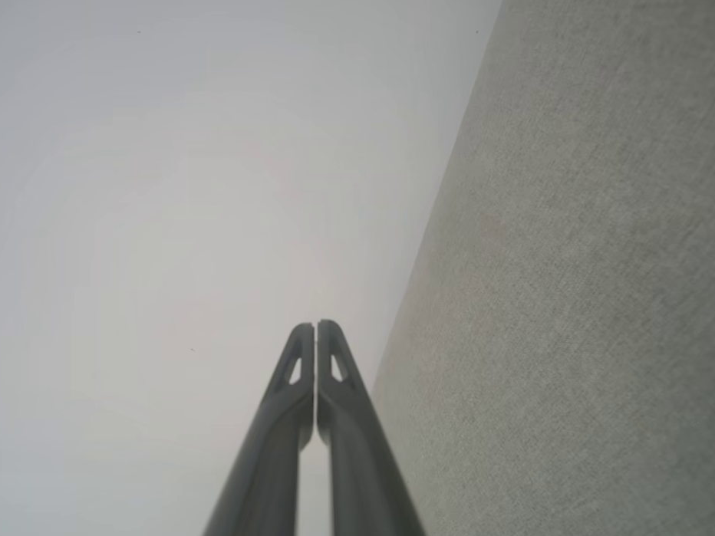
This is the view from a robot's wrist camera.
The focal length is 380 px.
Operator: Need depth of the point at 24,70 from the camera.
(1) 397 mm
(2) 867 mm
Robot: (1) 397 mm
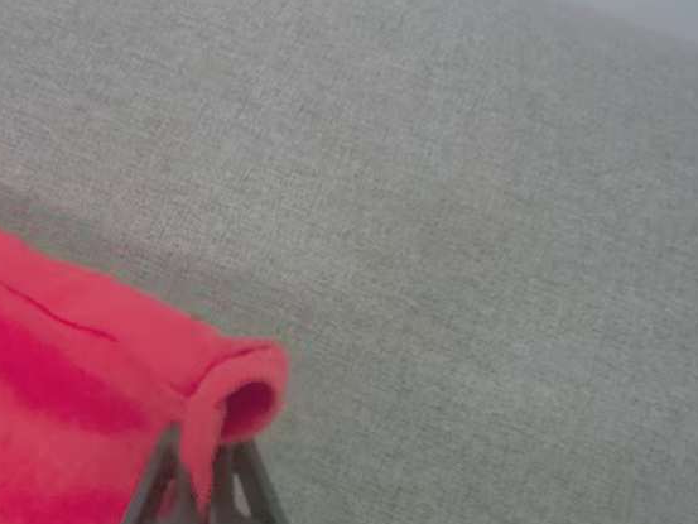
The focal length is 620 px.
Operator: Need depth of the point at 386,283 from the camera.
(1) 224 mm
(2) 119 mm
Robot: (1) 224 mm
